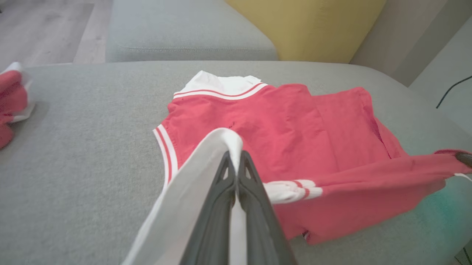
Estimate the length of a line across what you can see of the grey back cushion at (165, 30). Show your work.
Physical size: about 53.1 cm
Opposite edges: (108, 31), (259, 29)
Apparent size = sqrt((259 - 108)^2 + (31 - 29)^2) = 151 px
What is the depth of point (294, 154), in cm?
23.2
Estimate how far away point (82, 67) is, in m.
0.31
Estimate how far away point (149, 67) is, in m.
0.34
